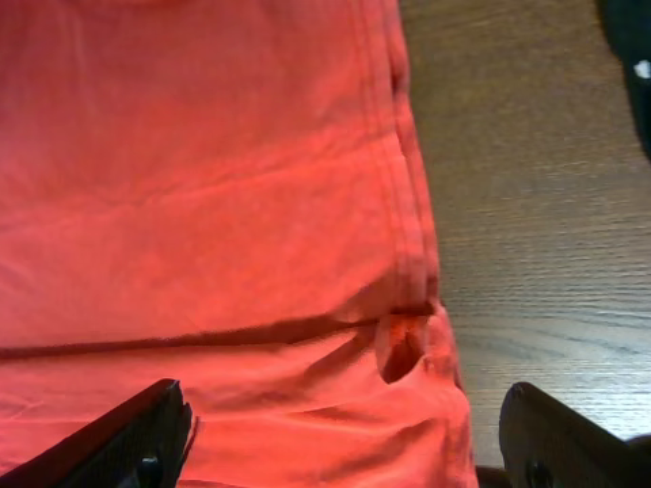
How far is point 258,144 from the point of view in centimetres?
24.6

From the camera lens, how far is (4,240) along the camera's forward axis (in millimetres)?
307

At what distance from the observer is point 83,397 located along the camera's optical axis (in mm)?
315

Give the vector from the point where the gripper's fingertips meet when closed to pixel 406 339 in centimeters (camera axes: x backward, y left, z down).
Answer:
(-14.6, -4.1, 1.8)

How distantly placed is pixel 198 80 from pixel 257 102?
0.04 m

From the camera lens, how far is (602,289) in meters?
0.21

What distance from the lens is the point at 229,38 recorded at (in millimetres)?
239

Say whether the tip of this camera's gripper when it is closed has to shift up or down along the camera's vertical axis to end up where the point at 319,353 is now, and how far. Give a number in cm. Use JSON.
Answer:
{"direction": "down", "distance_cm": 3.0}

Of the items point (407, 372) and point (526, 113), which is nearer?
point (526, 113)

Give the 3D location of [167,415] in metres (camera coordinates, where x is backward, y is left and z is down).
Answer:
(-0.086, 0.030, 0.033)

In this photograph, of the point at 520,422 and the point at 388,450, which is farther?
the point at 388,450

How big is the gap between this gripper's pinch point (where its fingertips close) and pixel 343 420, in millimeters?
183

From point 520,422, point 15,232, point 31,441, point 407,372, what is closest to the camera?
point 520,422

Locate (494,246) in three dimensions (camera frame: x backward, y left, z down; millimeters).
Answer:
(-223, -87, 1)

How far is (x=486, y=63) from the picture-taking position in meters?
0.21

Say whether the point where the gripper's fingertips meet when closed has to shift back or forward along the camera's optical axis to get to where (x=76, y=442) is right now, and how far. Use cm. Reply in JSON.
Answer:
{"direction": "back", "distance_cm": 2.9}

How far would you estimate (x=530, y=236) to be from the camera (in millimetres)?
217

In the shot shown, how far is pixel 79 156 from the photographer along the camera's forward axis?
278 millimetres

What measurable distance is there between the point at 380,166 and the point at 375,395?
0.13 meters

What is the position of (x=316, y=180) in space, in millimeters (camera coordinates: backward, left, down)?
(-241, 4, -34)

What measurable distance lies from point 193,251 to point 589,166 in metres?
0.22

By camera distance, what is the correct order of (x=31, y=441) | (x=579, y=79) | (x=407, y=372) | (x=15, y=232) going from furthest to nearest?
(x=31, y=441)
(x=15, y=232)
(x=407, y=372)
(x=579, y=79)

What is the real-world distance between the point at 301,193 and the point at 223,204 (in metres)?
0.05

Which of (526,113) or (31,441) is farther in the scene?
(31,441)

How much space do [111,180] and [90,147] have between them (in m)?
0.03

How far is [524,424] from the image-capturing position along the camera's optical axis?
0.08 m
